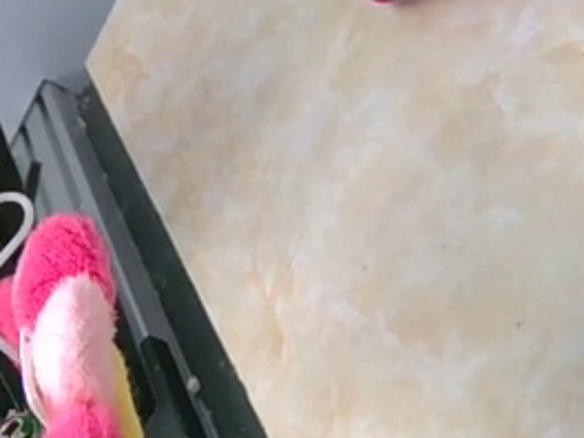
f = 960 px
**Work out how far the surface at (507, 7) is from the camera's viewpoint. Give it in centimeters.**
37 centimeters or so.

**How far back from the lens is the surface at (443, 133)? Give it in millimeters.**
It's roughly 374 millimeters from the lens.

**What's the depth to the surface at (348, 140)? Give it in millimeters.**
Somewhere near 420 millimeters.

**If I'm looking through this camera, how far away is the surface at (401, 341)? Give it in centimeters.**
That's 35 centimeters.

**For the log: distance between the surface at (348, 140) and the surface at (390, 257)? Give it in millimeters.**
Around 68 millimeters.

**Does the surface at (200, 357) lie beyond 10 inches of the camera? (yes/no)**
yes

